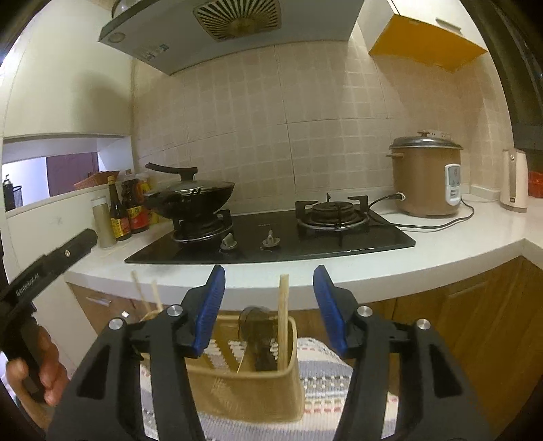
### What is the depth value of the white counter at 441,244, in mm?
334 mm

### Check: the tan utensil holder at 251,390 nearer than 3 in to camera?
no

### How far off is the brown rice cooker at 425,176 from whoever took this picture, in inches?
18.7 in

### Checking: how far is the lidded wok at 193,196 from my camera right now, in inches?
20.5 in

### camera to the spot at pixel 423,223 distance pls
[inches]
18.5 in

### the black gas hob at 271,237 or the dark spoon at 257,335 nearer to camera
the dark spoon

